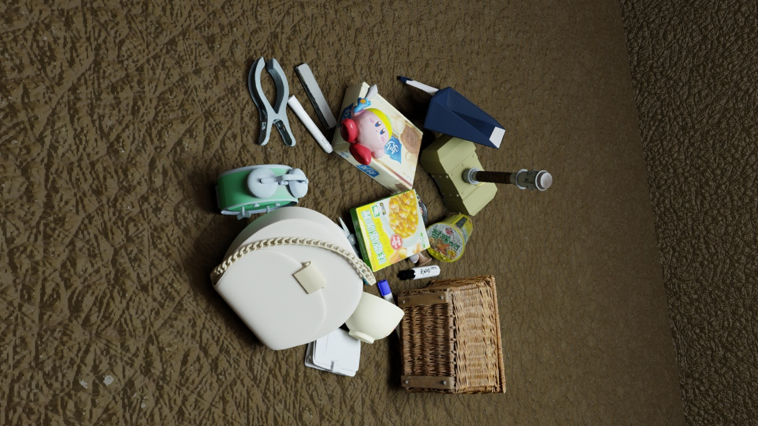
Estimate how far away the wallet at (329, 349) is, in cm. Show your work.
Edge pixels: (306, 352), (360, 352)
Real size: about 10.0 cm
Apparent size = 360 - 306 = 54 px
Focal length: about 540 px
Depth = focal length * real size / apparent size = 540 * 10.0 / 54 = 100.0 cm
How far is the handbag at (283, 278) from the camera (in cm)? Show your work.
Edge pixels: (247, 226), (336, 329)
Real size: about 21.7 cm
Apparent size = sqrt((336 - 247)^2 + (329 - 226)^2) = 136 px
Depth = focal length * real size / apparent size = 540 * 21.7 / 136 = 86.2 cm
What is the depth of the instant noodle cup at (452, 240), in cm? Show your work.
Edge pixels: (452, 214), (452, 262)
Real size: about 11.2 cm
Apparent size = 262 - 214 = 48 px
Depth = focal length * real size / apparent size = 540 * 11.2 / 48 = 126.0 cm
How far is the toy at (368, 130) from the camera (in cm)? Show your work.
Edge pixels: (357, 99), (379, 158)
Real size: about 12.4 cm
Apparent size = sqrt((379 - 357)^2 + (158 - 99)^2) = 63 px
Depth = focal length * real size / apparent size = 540 * 12.4 / 63 = 106.3 cm
